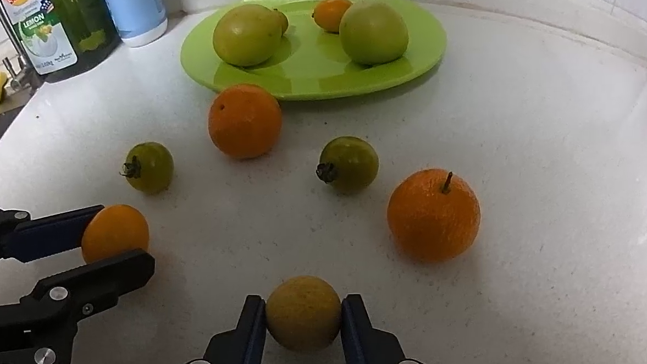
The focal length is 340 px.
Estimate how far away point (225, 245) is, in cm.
16.2
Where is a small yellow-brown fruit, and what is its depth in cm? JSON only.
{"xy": [303, 319], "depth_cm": 10.6}
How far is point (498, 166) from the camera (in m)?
0.175
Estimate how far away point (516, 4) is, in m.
0.291
